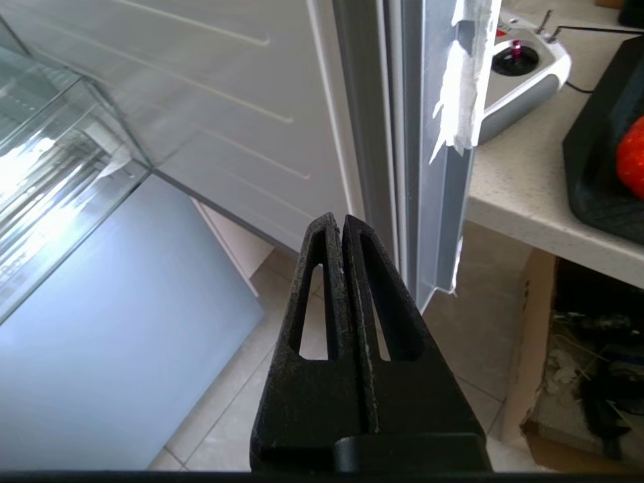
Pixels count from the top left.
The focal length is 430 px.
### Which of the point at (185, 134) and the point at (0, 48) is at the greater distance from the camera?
the point at (0, 48)

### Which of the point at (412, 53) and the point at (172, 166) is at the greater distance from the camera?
the point at (172, 166)

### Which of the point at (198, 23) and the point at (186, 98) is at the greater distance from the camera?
the point at (186, 98)

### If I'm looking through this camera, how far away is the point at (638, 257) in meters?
0.395 metres from the camera.

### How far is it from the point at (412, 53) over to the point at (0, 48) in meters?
0.634 metres

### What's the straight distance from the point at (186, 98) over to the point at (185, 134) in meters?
Roughly 0.067 metres.

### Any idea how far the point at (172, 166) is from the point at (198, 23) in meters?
I get 0.294 metres.

